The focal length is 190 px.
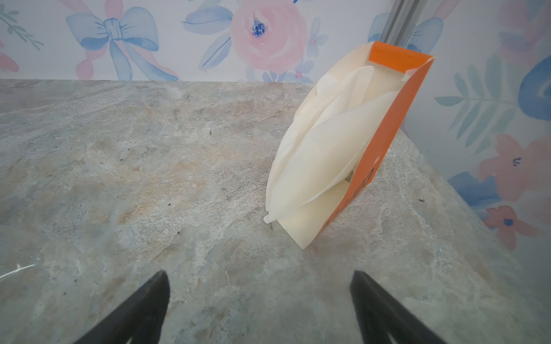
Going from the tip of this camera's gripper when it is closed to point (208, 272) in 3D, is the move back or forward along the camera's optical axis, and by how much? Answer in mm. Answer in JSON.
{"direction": "forward", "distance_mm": 72}

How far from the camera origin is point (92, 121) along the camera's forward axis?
29.1 cm

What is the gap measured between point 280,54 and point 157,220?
14.21 inches

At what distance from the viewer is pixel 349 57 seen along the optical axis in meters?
0.17

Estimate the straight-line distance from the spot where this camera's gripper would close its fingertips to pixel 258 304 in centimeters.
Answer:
7.7

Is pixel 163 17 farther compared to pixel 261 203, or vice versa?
pixel 163 17

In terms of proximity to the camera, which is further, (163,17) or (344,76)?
(163,17)

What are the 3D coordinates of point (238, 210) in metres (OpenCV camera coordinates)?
(-0.024, 0.039, 0.207)

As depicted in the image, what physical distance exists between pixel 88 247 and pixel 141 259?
5.1 centimetres

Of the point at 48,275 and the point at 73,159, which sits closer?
the point at 48,275

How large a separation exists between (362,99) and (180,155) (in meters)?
0.21

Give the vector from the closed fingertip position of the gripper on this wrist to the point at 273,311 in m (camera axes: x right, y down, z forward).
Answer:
(0.011, 0.052, 0.056)

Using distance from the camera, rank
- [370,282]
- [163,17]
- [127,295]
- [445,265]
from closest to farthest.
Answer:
[370,282]
[127,295]
[445,265]
[163,17]

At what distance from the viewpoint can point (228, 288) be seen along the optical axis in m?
0.16

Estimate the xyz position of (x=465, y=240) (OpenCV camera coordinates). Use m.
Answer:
(0.210, 0.066, 0.197)

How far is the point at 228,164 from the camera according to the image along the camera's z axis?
24.9 cm

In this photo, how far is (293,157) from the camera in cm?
16.4

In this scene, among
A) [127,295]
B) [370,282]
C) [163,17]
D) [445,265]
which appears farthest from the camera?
[163,17]

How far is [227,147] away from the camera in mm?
269

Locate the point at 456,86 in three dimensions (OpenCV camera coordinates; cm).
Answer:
(28.5, -11.7, 28.1)

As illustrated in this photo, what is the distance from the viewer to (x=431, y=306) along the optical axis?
15.8 cm

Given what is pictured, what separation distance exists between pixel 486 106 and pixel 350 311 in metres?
0.30

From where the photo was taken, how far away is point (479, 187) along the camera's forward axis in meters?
0.26

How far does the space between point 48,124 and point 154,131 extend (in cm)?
15.4

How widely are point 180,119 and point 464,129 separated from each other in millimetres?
416

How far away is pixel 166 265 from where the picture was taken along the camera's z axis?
0.552 ft

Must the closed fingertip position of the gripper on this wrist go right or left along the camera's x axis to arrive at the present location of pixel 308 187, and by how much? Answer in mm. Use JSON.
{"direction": "right", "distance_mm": 41}
